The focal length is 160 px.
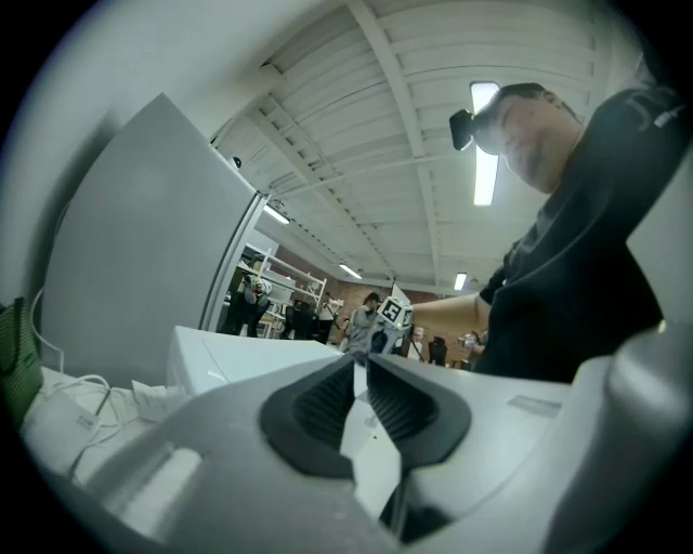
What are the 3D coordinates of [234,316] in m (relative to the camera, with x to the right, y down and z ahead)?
(-1.342, 0.476, 1.619)

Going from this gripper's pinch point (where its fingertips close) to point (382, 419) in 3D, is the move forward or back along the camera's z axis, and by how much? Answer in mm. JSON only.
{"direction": "back", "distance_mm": 27}

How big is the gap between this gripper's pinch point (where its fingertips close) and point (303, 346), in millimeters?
421

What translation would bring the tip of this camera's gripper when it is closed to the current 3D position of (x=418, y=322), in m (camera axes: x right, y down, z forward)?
(0.203, 0.099, 0.379)

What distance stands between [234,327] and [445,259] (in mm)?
4092

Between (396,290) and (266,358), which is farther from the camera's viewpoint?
(396,290)

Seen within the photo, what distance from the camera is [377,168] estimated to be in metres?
1.575

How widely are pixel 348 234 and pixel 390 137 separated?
2312 mm

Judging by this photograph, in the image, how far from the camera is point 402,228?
2906mm

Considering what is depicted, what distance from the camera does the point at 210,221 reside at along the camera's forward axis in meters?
0.415

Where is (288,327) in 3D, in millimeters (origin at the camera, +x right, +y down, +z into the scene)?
(-1041, 865, 2541)

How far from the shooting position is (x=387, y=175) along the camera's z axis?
1885 mm

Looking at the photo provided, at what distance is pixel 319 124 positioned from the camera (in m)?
1.387

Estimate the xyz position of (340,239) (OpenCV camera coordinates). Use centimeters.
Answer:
(-27.2, -86.5, 393.6)

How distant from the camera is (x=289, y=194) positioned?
2.465m

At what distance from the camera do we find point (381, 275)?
4638 mm

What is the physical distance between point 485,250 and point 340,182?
9.509 feet

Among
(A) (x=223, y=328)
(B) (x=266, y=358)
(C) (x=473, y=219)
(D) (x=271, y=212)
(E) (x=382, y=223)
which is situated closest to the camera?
(B) (x=266, y=358)

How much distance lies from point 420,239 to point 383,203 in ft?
3.762

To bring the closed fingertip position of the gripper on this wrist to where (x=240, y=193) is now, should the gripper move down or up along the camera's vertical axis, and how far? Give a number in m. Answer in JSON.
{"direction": "up", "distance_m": 0.350}

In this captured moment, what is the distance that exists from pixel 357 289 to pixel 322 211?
238.5 centimetres

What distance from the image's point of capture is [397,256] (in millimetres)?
4067

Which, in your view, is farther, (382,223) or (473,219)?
(382,223)

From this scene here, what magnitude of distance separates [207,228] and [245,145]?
241.2cm

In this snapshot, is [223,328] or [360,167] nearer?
[223,328]

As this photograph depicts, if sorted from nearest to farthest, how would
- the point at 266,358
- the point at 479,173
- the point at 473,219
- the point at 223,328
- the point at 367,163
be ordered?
1. the point at 266,358
2. the point at 479,173
3. the point at 223,328
4. the point at 367,163
5. the point at 473,219

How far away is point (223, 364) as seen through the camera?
19.0cm
